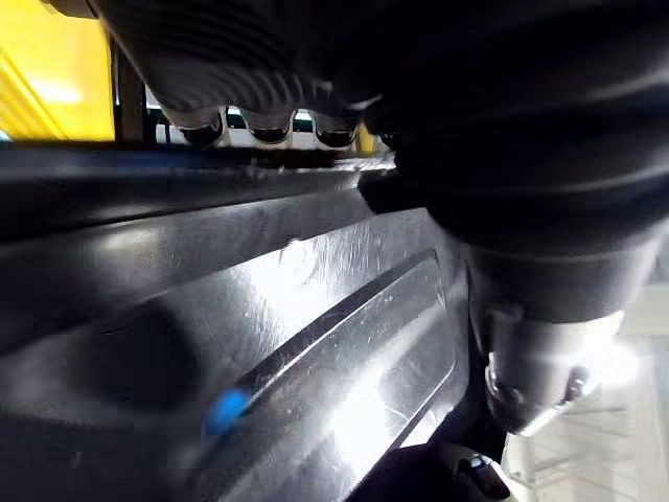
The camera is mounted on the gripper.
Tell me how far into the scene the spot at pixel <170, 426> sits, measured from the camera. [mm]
around 114 millimeters
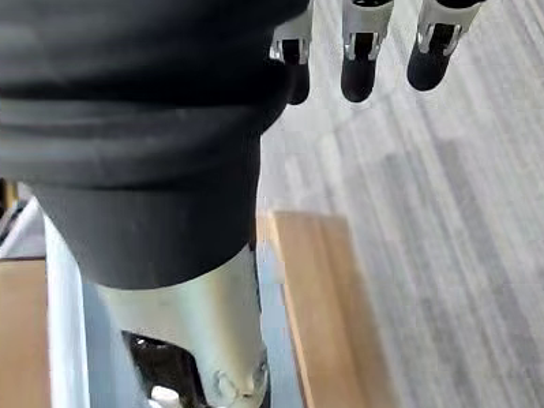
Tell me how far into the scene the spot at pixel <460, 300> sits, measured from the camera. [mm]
around 595 millimeters
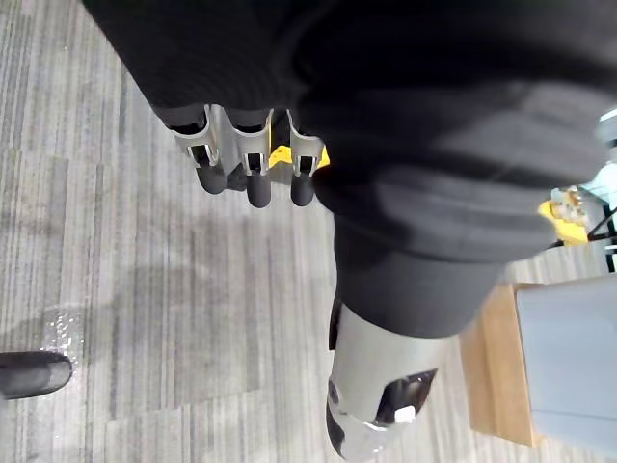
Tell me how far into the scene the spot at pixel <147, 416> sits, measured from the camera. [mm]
around 518 millimeters
